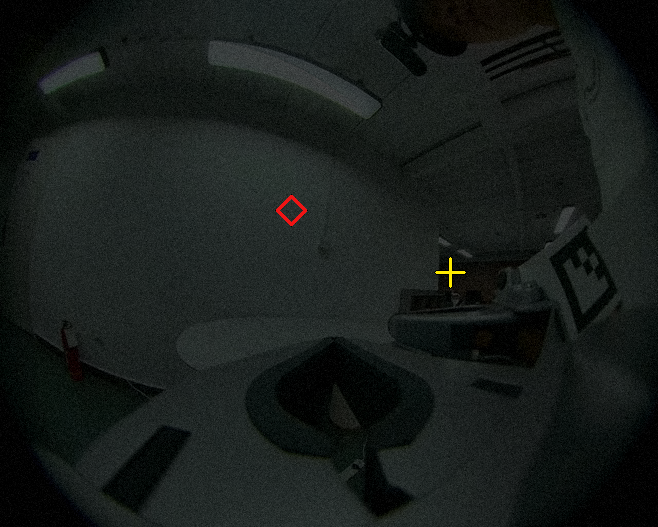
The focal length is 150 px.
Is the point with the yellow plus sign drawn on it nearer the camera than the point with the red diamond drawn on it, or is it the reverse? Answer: point with the red diamond drawn on it
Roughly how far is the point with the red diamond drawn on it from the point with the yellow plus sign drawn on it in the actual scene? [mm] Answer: 6538
